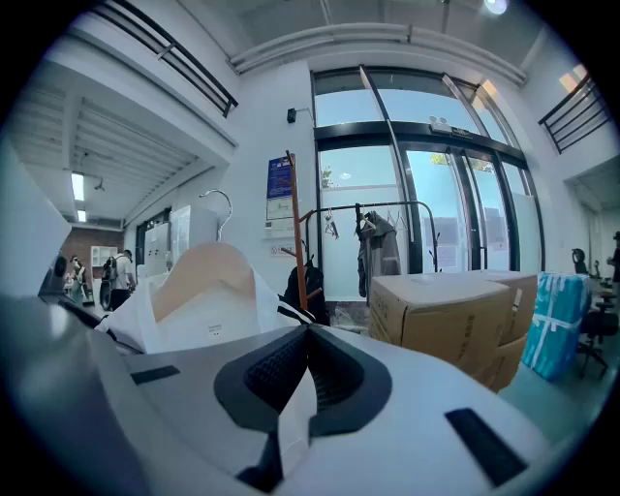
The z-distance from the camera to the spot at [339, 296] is 149.4 cm.
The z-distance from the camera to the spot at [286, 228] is 129.7 cm.
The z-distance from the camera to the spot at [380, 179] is 148.4 cm.
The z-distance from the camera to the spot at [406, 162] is 134.7 cm.
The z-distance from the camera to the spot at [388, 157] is 147.0 cm.
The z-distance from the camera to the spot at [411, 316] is 24.6 cm.
